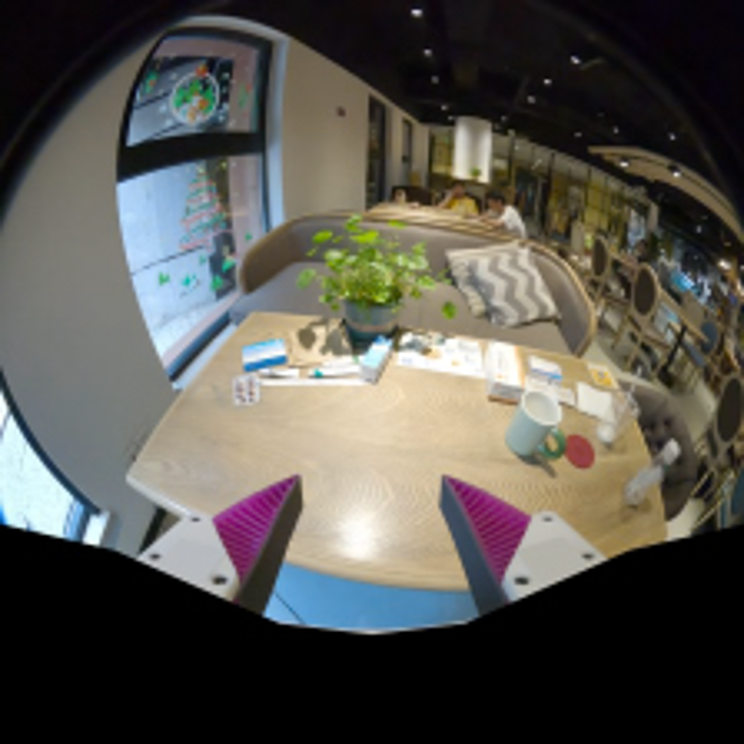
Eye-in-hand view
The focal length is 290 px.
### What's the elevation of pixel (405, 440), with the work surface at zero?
0.0 cm

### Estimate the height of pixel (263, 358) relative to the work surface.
2.8 cm

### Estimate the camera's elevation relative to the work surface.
42.4 cm

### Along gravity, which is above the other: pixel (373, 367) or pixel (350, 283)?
pixel (350, 283)

